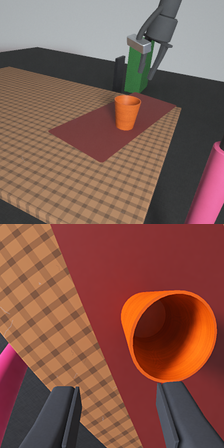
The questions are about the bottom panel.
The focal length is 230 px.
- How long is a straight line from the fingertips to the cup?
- 213 millimeters
